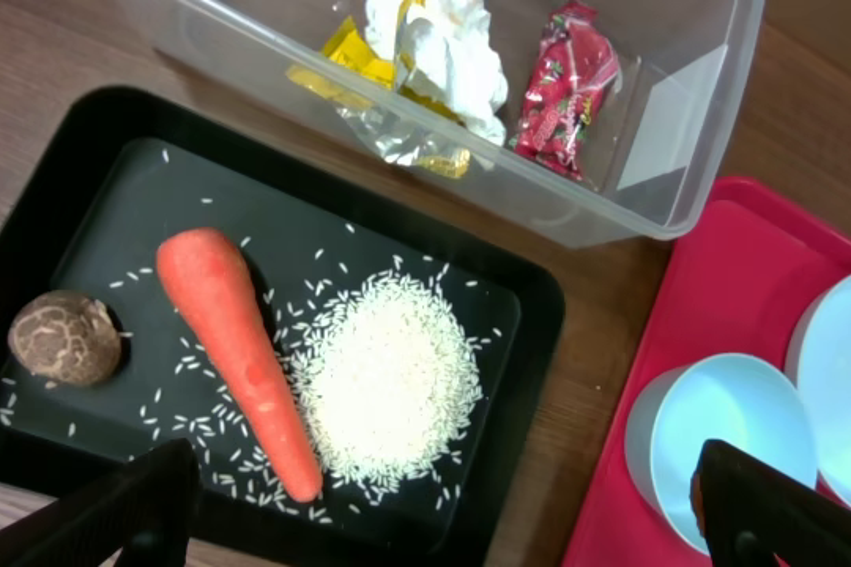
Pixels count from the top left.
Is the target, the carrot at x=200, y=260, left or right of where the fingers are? Confirmed: left.
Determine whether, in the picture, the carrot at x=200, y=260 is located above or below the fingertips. The carrot at x=200, y=260 appears above the fingertips in the picture.
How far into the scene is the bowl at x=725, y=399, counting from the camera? Roughly 0.35 m from the viewpoint.
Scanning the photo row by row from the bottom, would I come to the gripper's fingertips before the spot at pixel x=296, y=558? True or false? False.
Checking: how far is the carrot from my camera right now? It's about 0.24 m away.
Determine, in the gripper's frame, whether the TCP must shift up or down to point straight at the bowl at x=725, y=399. Shift down.
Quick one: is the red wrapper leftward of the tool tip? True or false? False
